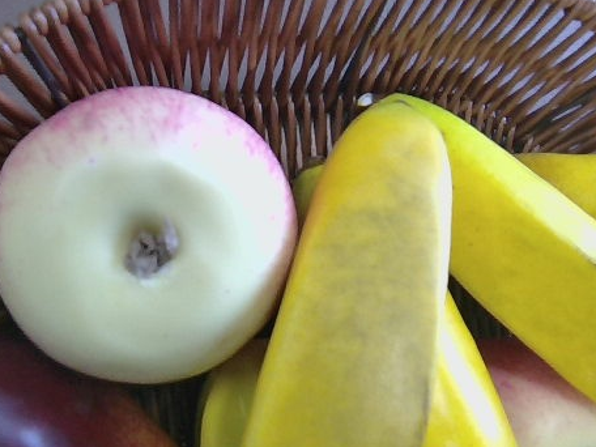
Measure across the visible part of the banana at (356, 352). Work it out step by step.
True span ≈ 3.7 cm
Edges: (271, 333), (433, 371)
Span in pixels = √((433 - 271)² + (371 - 333)²) = 166 px
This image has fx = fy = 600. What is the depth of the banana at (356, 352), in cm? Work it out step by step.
Depth = focal length × true span / span in pixels = 600 × 3.7 / 166 = 13.4 cm
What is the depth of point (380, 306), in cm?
13.5
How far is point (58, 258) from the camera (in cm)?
14.0
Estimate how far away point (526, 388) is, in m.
0.191
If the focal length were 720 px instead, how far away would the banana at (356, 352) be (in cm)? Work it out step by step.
Depth = focal length × true span / span in pixels = 720 × 3.7 / 166 = 16.0 cm
